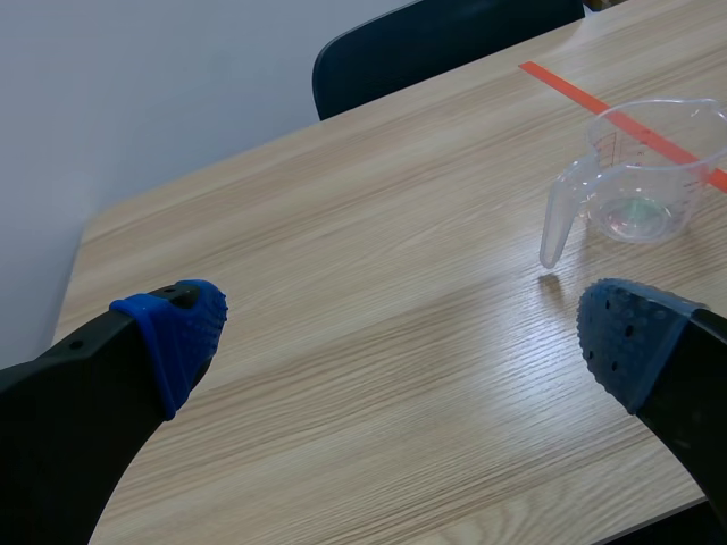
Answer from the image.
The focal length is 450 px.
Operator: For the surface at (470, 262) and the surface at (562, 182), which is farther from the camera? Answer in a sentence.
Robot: Comparing how far the surface at (470, 262) and the surface at (562, 182) are from the camera, the farther is the surface at (470, 262).
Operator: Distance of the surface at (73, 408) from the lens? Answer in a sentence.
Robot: From the look of it, the surface at (73, 408) is 71 millimetres from the camera.
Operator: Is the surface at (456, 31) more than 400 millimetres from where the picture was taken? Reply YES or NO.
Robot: YES
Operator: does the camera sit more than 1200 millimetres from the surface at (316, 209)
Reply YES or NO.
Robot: NO
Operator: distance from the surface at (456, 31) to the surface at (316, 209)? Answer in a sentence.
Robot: The distance of the surface at (456, 31) from the surface at (316, 209) is about 391 millimetres.
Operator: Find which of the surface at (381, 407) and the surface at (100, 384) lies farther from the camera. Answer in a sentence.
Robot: Of the surface at (381, 407) and the surface at (100, 384), the one farther from the camera is the surface at (381, 407).
